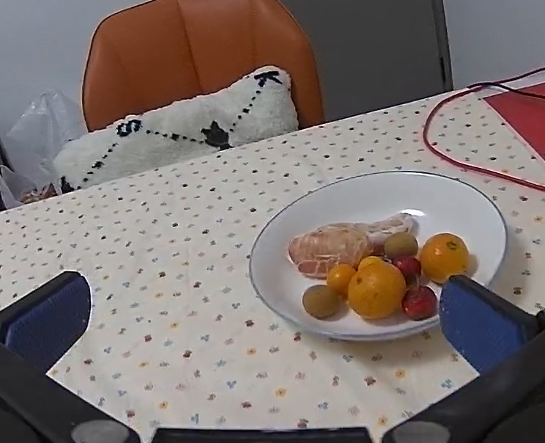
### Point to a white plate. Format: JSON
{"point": [460, 195]}

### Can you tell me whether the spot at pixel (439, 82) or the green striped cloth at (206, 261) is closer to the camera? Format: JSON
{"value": null}

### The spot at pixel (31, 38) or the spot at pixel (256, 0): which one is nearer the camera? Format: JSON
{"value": "spot at pixel (256, 0)"}

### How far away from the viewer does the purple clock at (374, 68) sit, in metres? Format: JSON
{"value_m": null}

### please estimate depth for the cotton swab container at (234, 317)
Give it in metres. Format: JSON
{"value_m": null}

